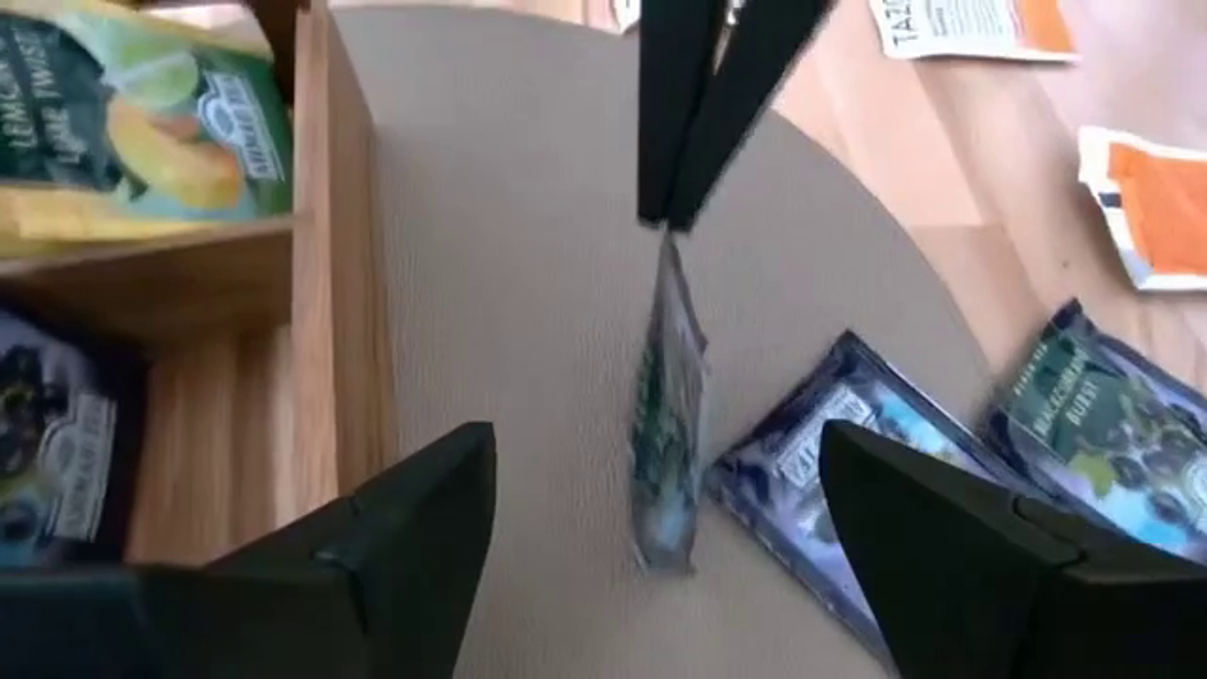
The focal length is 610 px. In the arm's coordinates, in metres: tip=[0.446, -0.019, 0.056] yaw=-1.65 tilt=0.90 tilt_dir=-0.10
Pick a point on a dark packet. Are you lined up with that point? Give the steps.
Dark packet: pixel (1096, 417)
Where the gripper would land if lowered straight down: (645, 525)
Gap right in the image ≈ 0.132 m
Gap up in the image ≈ 0.033 m
Image right, in the arm's axes = (cos(yaw), sin(yaw)) = (cos(-1.65), sin(-1.65)) = (-0.079, -0.997)
Image up, in the arm's axes = (-sin(yaw), cos(yaw)) = (0.997, -0.079)
Move = gap right × image right + gap up × image up = 0.132 × (-0.079, -0.997) + 0.033 × (0.997, -0.079) = (0.022, -0.134) m
New position = tip + move = (0.446, -0.019) + (0.022, -0.134) = (0.468, -0.153) m
Length of the move = √(0.022² + (-0.134)²) = 0.136 m
Lined up (within 0.02 m)? 0.136 ≥ 0.02, so no
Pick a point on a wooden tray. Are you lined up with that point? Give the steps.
Wooden tray: pixel (249, 302)
Where the gripper would land if lowered straight down: (645, 525)
Gap right in the image ≈ -0.105 m
Gap up in the image ≈ 0.053 m
Image right, in the arm's axes = (cos(yaw), sin(yaw)) = (cos(-1.65), sin(-1.65)) = (-0.079, -0.997)
Image up, in the arm's axes = (-sin(yaw), cos(yaw)) = (0.997, -0.079)
Move = gap right × image right + gap up × image up = -0.105 × (-0.079, -0.997) + 0.053 × (0.997, -0.079) = (0.061, 0.100) m
New position = tip + move = (0.446, -0.019) + (0.061, 0.100) = (0.507, 0.081) m
Length of the move = √(0.061² + 0.100²) = 0.117 m
Lined up (within 0.02 m)? 0.117 ≥ 0.02, so no
